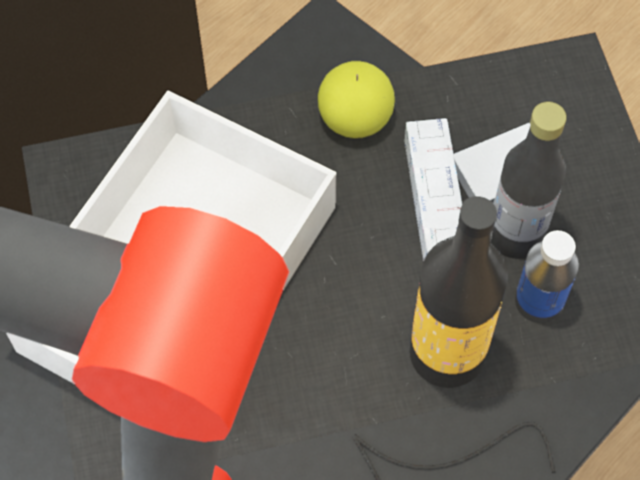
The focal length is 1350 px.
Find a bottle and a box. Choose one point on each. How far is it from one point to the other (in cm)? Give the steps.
Bottle: pixel (547, 278), depth ≈ 128.2 cm
Box: pixel (433, 180), depth ≈ 139.6 cm
Offset in the image plane ≈ 14.0 cm
Depth offset = 139.6 - 128.2 = 11.4 cm
Total distance = √(offset in the image plane² + depth offset²) = √(14.0² + 11.4²) = 18.1 cm
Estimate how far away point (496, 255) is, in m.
1.159
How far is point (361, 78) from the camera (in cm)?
140.9
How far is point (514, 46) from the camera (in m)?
2.565
